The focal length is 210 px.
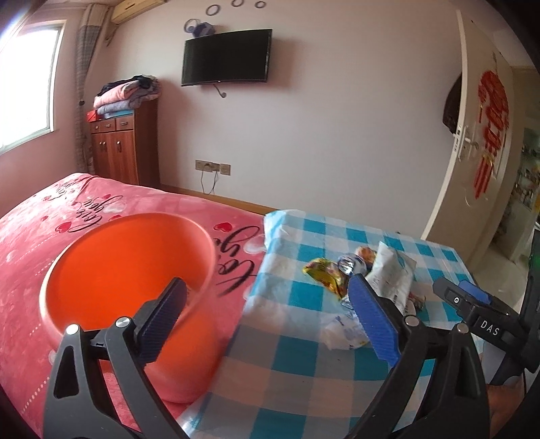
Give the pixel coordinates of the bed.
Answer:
(33, 219)

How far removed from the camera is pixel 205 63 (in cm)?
118.0

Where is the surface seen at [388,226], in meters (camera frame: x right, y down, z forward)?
(0.990, 0.050, 1.489)

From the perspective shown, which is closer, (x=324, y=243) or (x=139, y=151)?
(x=324, y=243)

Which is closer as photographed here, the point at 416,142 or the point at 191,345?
the point at 191,345

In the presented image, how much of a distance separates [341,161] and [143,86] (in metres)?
1.701

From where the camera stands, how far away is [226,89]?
4.378 feet

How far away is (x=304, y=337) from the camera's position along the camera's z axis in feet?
0.843

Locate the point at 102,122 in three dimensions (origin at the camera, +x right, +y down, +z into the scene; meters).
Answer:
(-1.661, -0.991, 1.416)

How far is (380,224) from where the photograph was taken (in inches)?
59.13

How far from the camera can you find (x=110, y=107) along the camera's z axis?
4.078ft

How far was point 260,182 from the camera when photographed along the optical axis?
5.373 feet

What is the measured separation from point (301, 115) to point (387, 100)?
0.634 meters

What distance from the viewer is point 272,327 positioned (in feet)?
0.882

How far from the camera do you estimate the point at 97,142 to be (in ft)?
5.096

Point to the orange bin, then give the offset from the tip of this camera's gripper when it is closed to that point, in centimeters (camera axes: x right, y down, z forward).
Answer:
(111, 269), offset (-22.7, 3.7, 10.3)

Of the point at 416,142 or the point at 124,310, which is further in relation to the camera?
the point at 416,142

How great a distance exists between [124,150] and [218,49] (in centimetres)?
120.0

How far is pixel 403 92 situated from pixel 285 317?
5.045ft
